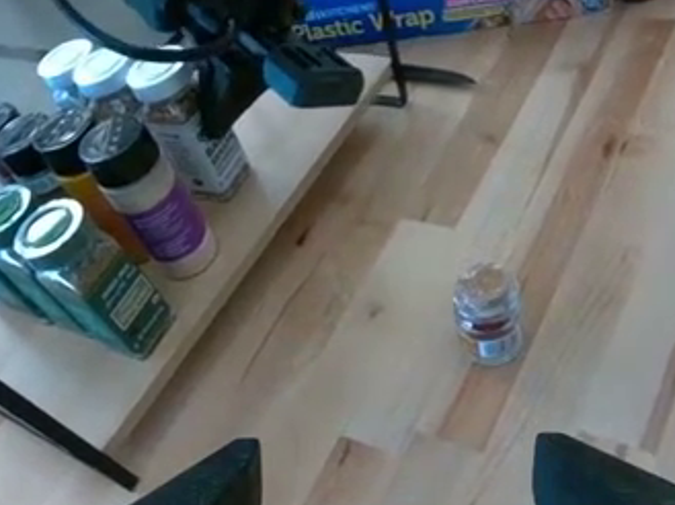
in-plane offset from the tool axis to the spice jar near (62,132) ... 18.2 cm left, 4.3 cm up
in-plane offset from the tool axis to the white lid near (103,68) ... 17.0 cm left, 8.4 cm up
remaining end effector advance to the spice jar near (62,132) ... 34.9 cm
the white lid near (103,68) along-axis offset from the fingertips ... 40.6 cm
